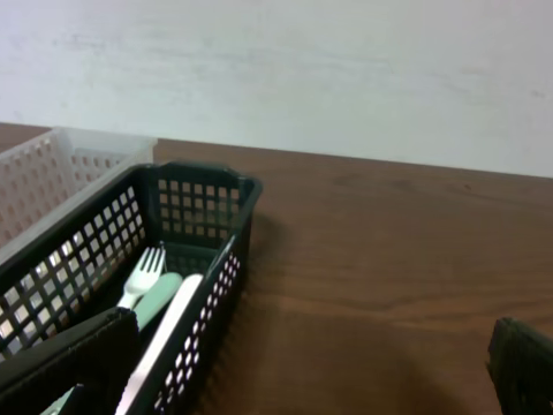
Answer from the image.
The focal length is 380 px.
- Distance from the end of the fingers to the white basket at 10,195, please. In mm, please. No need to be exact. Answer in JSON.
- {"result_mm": 389}
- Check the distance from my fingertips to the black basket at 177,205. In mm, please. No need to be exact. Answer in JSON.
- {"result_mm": 303}
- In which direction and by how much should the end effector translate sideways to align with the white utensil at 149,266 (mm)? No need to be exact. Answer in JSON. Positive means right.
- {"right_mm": -151}
